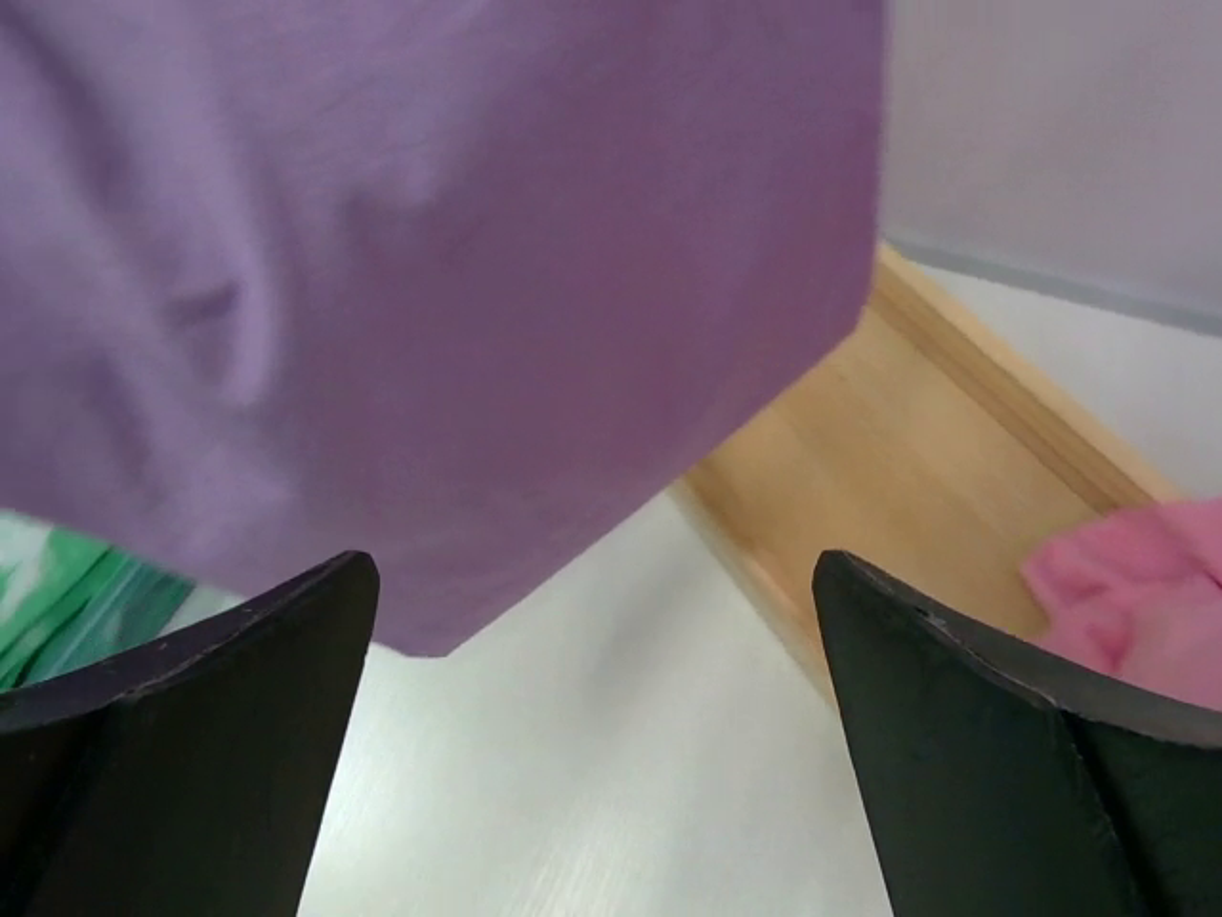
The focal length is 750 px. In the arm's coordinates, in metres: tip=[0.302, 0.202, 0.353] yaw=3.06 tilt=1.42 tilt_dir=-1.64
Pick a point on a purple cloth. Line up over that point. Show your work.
Purple cloth: pixel (409, 281)
Where the gripper would land: (663, 801)
Gap right in the picture ≈ -0.039 m
Gap up in the picture ≈ 0.063 m
Picture right, in the arm's axes = (cos(yaw), sin(yaw)) = (cos(3.06), sin(3.06)) = (-0.997, 0.082)
Picture up, in the arm's axes = (-sin(yaw), cos(yaw)) = (-0.082, -0.997)
Move = gap right × picture right + gap up × picture up = -0.039 × (-0.997, 0.082) + 0.063 × (-0.082, -0.997) = (0.034, -0.066) m
Target = tip + move = (0.302, 0.202) + (0.034, -0.066) = (0.336, 0.136) m
Distance to move = √(0.034² + (-0.066)²) = 0.074 m
Lined up already (within 0.02 m)? 0.074 ≥ 0.02, so no
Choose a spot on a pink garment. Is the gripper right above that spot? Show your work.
Pink garment: pixel (1127, 583)
Where the gripper would land: (663, 801)
Gap right in the picture ≈ 0.282 m
Gap up in the picture ≈ 0.109 m
Picture right, in the arm's axes = (cos(yaw), sin(yaw)) = (cos(3.06), sin(3.06)) = (-0.997, 0.082)
Picture up, in the arm's axes = (-sin(yaw), cos(yaw)) = (-0.082, -0.997)
Move = gap right × picture right + gap up × picture up = 0.282 × (-0.997, 0.082) + 0.109 × (-0.082, -0.997) = (-0.290, -0.086) m
Target = tip + move = (0.302, 0.202) + (-0.290, -0.086) = (0.012, 0.116) m
Distance to move = √((-0.290)² + (-0.086)²) = 0.302 m
Lined up (within 0.02 m)? 0.302 ≥ 0.02, so no
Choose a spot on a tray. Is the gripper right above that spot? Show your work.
Tray: pixel (923, 453)
Where the gripper would land: (663, 801)
Gap right in the picture ≈ 0.191 m
Gap up in the picture ≈ 0.217 m
Picture right, in the arm's axes = (cos(yaw), sin(yaw)) = (cos(3.06), sin(3.06)) = (-0.997, 0.082)
Picture up, in the arm's axes = (-sin(yaw), cos(yaw)) = (-0.082, -0.997)
Move = gap right × picture right + gap up × picture up = 0.191 × (-0.997, 0.082) + 0.217 × (-0.082, -0.997) = (-0.208, -0.201) m
Target = tip + move = (0.302, 0.202) + (-0.208, -0.201) = (0.094, 0.001) m
Distance to move = √((-0.208)² + (-0.201)²) = 0.289 m
Lined up (within 0.02 m)? 0.289 ≥ 0.02, so no
